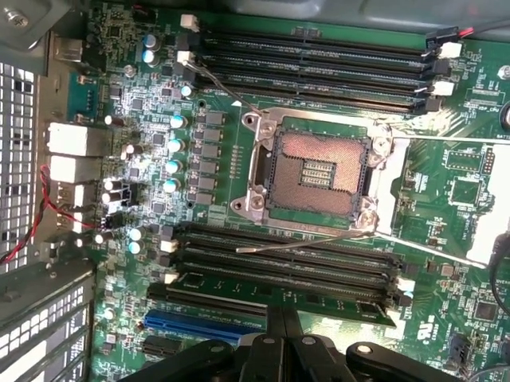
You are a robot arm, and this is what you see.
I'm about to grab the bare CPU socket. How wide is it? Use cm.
5.8
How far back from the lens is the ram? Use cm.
19.8
